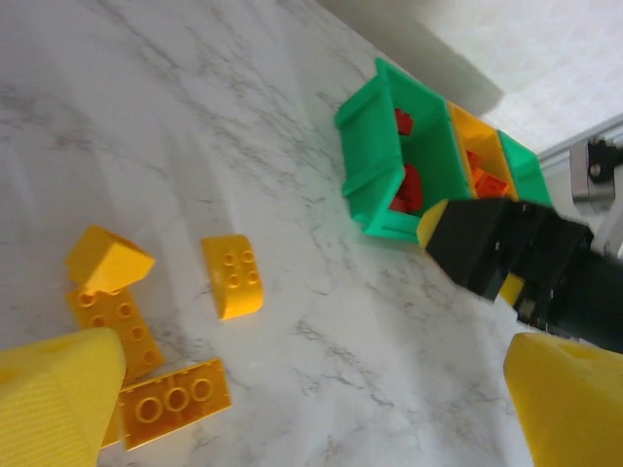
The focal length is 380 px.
Using top-left origin pixel coordinates, which of the yellow brick at [104, 262] or the yellow-orange studded plastic brick at [163, 404] has the maximum vertical coordinate?
A. the yellow brick
B. the yellow-orange studded plastic brick
=> B.
If detections are sorted by top-left-origin y in ascending order, which comes first, the yellow brick at [104, 262] or the yellow-orange studded plastic brick at [163, 404]?
A. the yellow-orange studded plastic brick
B. the yellow brick
=> B.
If an object at the centre and the yellow brick at [104, 262] were listed from left to right, would the yellow brick at [104, 262] be listed after or before the centre object?
A. before
B. after
=> A.
